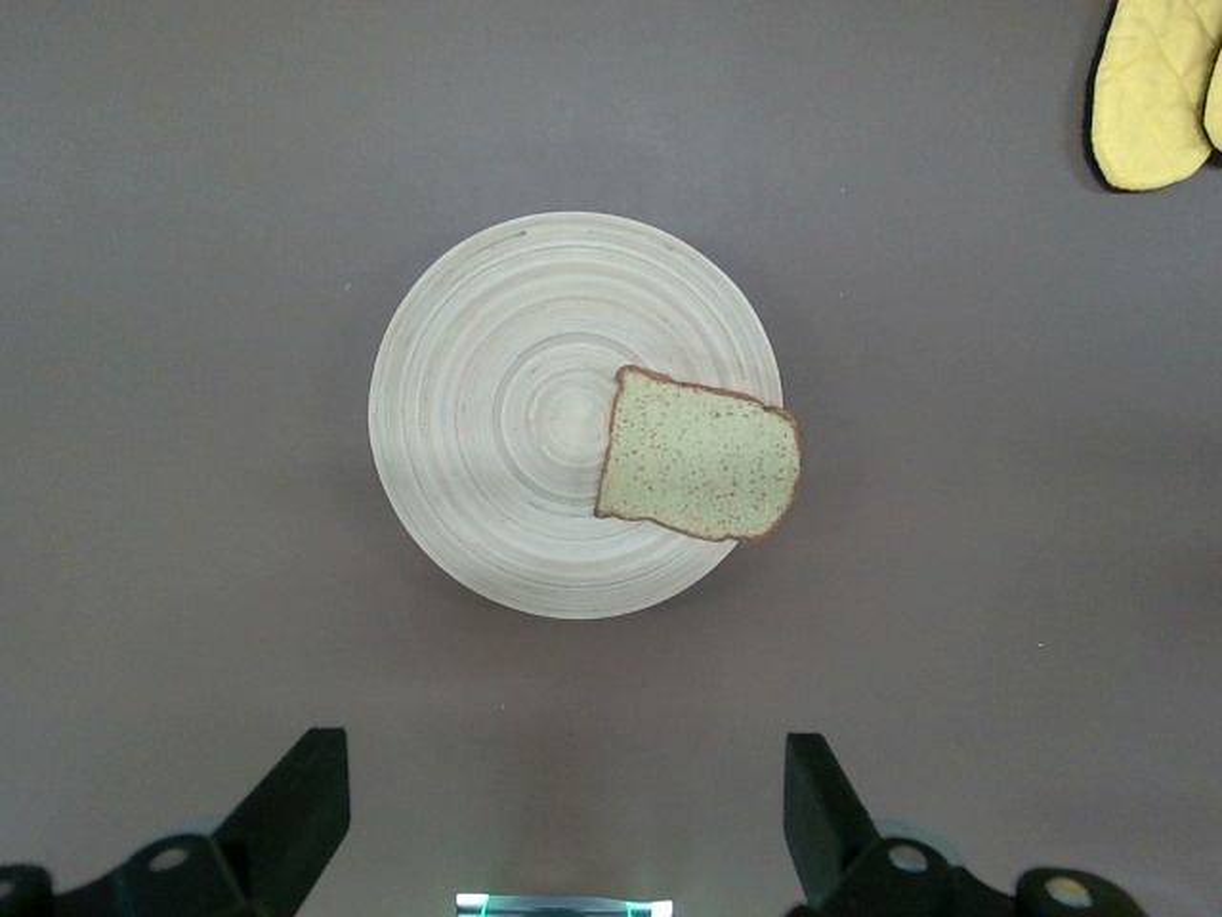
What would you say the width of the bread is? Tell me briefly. roughly 140 mm
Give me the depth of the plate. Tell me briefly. Close to 562 mm.
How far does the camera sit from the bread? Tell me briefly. Close to 537 mm.
